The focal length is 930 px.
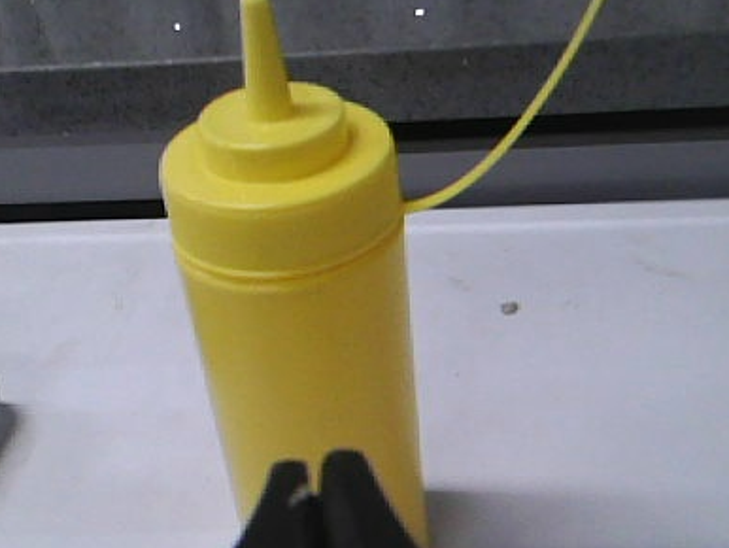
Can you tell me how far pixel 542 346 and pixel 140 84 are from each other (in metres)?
0.25

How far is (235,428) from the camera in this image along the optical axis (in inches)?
9.65

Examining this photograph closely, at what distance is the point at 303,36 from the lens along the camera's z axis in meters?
0.50

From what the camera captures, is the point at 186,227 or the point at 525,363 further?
the point at 525,363

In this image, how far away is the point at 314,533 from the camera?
9.4 cm

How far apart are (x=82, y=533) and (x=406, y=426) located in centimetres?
15.9

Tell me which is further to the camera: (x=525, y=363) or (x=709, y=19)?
(x=709, y=19)

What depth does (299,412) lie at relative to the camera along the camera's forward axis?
0.23m

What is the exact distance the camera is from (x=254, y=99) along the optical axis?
0.713ft

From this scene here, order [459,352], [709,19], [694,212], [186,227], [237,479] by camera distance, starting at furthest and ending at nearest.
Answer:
1. [694,212]
2. [709,19]
3. [459,352]
4. [237,479]
5. [186,227]

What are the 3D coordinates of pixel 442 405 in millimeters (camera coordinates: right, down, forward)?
(33, 56, 397)

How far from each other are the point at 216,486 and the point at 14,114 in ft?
0.84

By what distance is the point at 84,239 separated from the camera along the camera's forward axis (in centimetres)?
53.3

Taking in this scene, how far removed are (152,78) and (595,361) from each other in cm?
26.6

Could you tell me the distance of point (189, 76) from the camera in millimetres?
485

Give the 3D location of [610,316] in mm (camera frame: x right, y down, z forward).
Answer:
(113, 20, 436)

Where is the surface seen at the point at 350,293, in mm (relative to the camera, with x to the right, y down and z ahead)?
(-3, 5, 220)

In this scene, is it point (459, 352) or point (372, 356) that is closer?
point (372, 356)

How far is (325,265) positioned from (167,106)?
1.021 feet

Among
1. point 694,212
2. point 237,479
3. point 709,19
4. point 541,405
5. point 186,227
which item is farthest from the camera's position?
point 694,212

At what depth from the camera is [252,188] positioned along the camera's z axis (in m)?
0.21

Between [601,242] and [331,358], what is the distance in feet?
0.96

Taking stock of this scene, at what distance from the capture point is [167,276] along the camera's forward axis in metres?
0.49
